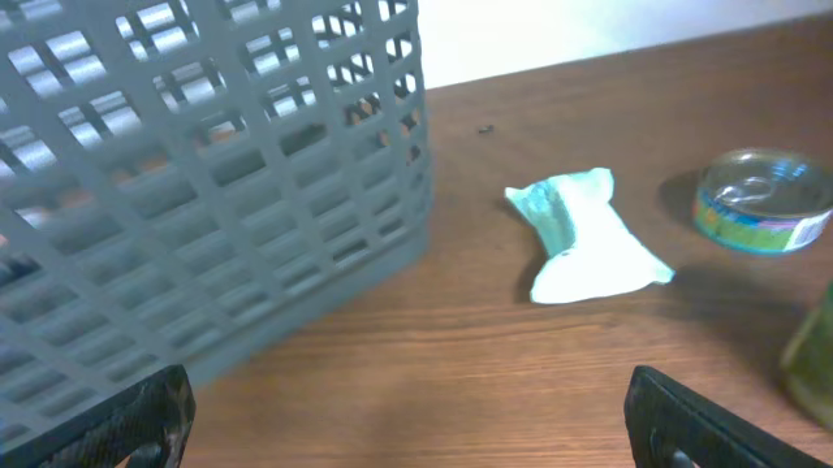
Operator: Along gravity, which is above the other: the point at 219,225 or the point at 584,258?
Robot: the point at 219,225
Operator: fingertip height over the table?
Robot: 15.4 centimeters
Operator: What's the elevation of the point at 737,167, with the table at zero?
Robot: 3.2 centimeters
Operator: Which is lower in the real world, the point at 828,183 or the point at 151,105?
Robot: the point at 828,183
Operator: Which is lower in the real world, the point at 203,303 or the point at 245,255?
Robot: the point at 203,303
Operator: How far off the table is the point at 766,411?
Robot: 0.0 centimeters
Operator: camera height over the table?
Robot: 24.1 centimeters
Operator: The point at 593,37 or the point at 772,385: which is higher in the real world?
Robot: the point at 593,37
